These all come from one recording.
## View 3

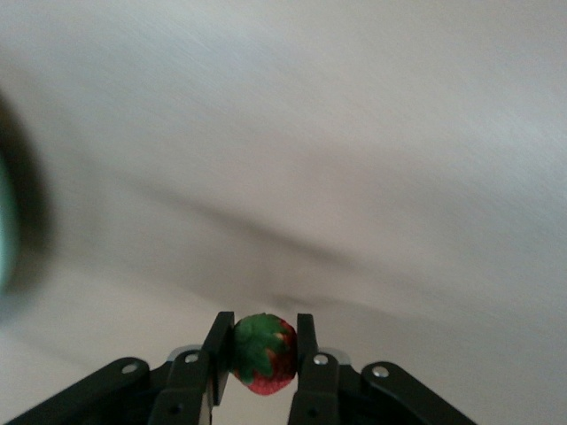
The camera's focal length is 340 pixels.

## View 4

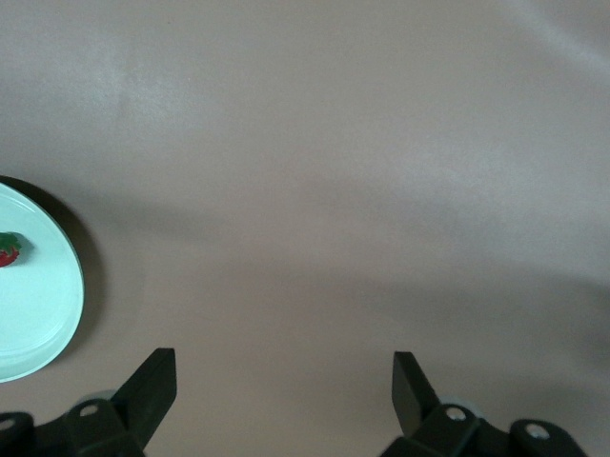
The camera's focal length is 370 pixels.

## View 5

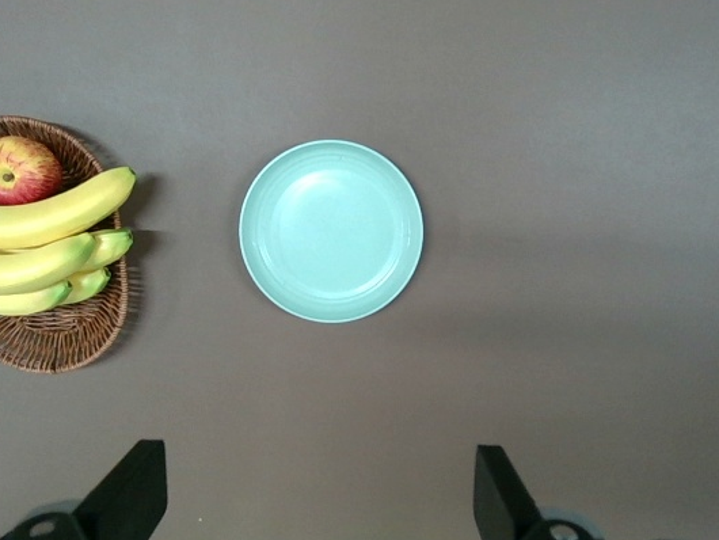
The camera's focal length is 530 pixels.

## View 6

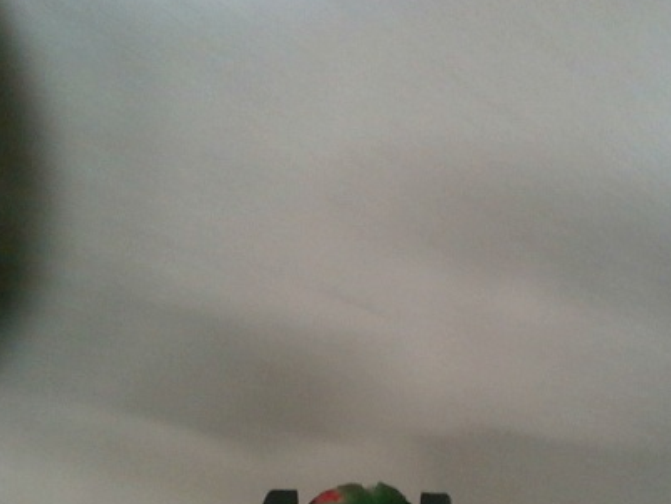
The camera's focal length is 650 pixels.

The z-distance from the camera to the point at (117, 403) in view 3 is 100 mm.
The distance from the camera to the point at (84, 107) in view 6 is 197 mm.
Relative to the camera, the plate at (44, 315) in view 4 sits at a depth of 351 mm.
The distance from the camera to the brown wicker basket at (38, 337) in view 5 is 597 mm.
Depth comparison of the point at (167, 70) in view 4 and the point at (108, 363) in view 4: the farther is the point at (108, 363) in view 4.
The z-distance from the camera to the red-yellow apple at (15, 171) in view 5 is 503 mm.
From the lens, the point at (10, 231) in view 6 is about 210 mm away.
